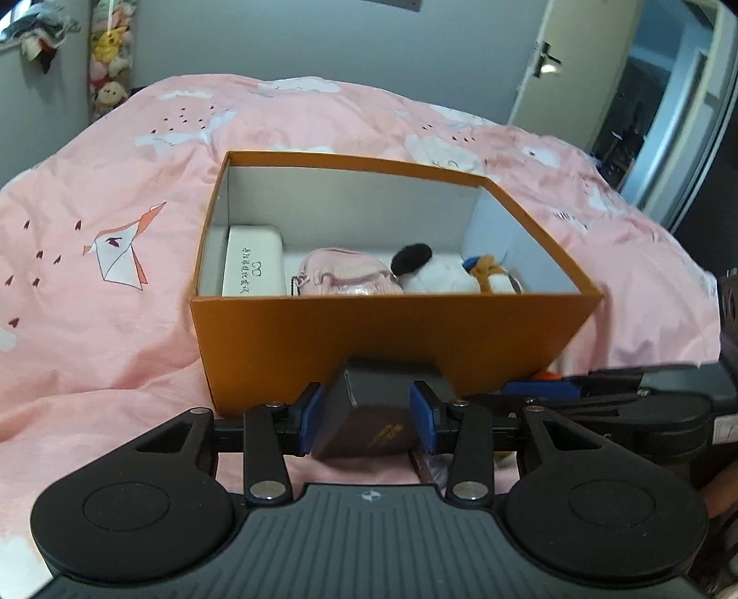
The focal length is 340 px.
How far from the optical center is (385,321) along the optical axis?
0.606 feet

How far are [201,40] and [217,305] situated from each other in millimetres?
2040

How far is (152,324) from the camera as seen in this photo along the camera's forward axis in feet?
0.79

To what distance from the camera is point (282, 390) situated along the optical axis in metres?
0.21

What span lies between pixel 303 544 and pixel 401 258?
254 millimetres

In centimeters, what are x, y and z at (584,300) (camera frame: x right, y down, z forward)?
(16.8, -0.5, 23.1)

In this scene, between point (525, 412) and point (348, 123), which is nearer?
point (525, 412)

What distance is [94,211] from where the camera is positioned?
1.060 ft

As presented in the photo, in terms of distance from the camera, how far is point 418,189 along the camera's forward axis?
37.3cm

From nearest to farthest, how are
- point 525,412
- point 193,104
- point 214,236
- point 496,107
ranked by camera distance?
point 525,412 < point 214,236 < point 193,104 < point 496,107

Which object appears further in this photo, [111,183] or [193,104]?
[193,104]

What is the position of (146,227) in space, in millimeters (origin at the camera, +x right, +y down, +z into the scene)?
(-246, -88, 315)

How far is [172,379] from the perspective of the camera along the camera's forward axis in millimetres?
222

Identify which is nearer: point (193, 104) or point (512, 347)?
point (512, 347)

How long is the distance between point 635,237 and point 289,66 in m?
1.85

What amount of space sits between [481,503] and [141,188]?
0.49 metres

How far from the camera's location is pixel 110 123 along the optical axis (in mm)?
528

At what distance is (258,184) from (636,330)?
40.0cm

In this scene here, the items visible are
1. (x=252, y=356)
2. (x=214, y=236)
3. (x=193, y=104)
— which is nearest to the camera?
(x=252, y=356)

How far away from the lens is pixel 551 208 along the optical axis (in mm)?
573

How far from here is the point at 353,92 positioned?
3.100 feet

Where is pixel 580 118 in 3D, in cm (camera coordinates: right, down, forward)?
(149.0, -134.0, 182.4)

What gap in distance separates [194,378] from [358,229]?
9.66 inches
